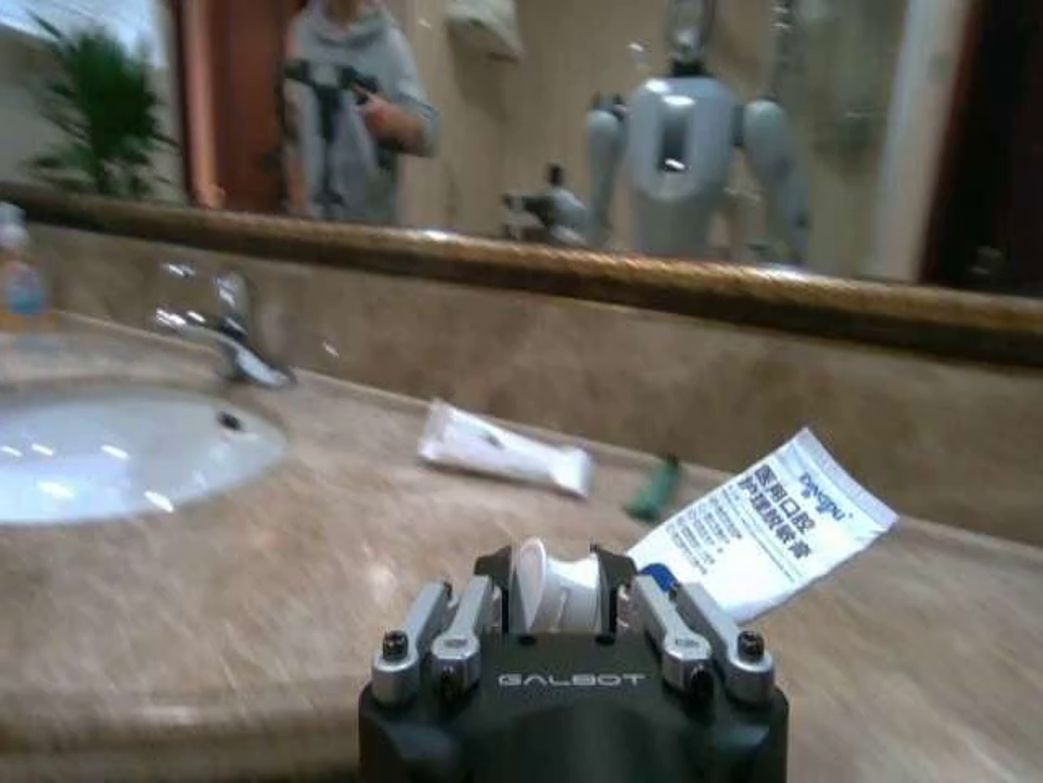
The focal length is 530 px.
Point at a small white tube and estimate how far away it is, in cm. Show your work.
Position in the image: (462, 441)
Opposite edges: (425, 429), (591, 479)
Span in the image = sqrt((591 - 425)^2 + (479 - 429)^2) = 173 px
Physical span: about 17.9 cm
Depth = focal length * physical span / span in the image = 530 * 17.9 / 173 = 54.8 cm
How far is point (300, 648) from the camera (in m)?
0.33
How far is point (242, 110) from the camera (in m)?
2.11
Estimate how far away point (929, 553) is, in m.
0.48
